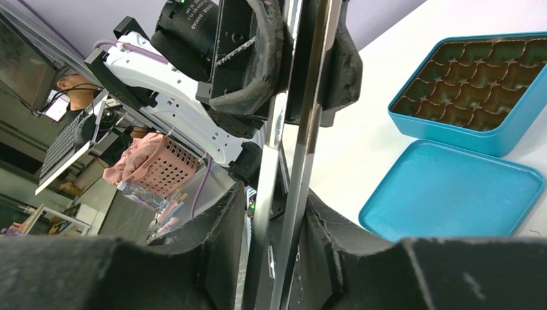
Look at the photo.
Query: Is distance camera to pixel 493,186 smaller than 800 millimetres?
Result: Yes.
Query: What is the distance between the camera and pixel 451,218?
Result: 38 centimetres.
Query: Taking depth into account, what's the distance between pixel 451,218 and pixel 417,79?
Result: 26 centimetres.
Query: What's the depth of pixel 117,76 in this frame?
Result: 40 centimetres.
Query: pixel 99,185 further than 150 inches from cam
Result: Yes.
